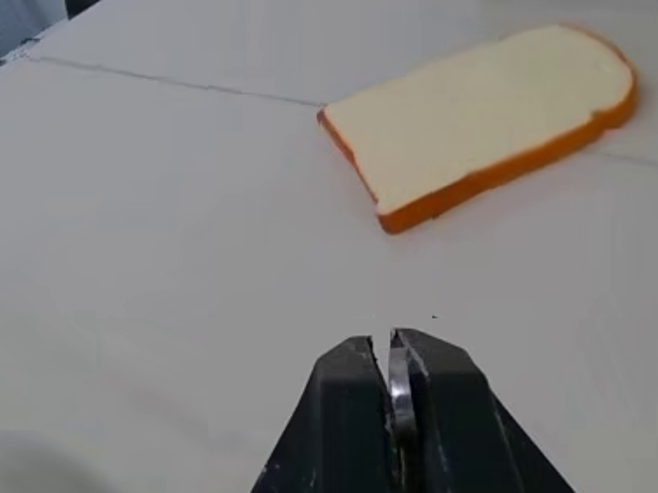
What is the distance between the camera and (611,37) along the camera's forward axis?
36.5 cm

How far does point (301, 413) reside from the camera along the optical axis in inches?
2.99

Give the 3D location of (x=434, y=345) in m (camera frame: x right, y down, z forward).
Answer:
(0.014, 0.013, 0.090)

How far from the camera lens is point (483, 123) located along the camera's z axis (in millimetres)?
320

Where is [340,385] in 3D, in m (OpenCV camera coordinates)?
(0.001, 0.016, 0.076)

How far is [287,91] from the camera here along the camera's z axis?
0.425 metres

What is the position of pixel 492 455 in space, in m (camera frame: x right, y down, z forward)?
(0.016, 0.021, 0.069)

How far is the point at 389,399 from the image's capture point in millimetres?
79

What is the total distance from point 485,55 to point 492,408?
31.6 centimetres

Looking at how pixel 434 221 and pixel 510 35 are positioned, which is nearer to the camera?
pixel 434 221

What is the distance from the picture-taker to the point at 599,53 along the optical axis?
333 millimetres

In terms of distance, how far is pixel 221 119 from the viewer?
42.6 cm

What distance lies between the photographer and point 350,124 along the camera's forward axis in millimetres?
350

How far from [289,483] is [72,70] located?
1.898 feet

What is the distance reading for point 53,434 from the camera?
0.862 ft

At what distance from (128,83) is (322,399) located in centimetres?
48.9

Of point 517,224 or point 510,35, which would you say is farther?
point 510,35

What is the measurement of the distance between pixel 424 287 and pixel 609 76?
0.452ft

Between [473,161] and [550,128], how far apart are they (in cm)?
3.6

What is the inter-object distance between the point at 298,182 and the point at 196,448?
153 mm
